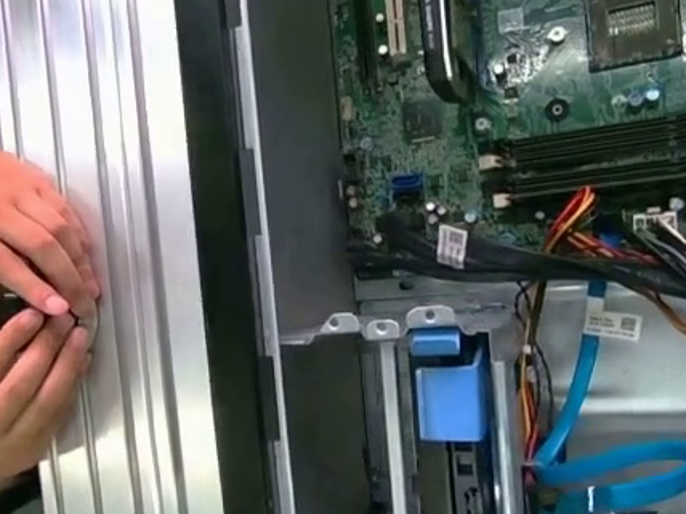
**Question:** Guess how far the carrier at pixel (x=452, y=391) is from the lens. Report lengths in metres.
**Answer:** approximately 0.219 m

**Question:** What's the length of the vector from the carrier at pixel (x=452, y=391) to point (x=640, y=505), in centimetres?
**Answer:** approximately 6.6 cm

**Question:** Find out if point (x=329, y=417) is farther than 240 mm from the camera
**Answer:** yes

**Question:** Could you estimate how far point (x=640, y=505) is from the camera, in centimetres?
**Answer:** approximately 18.4 cm

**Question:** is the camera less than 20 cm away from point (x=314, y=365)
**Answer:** no

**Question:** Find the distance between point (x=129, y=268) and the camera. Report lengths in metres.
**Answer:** approximately 0.460 m

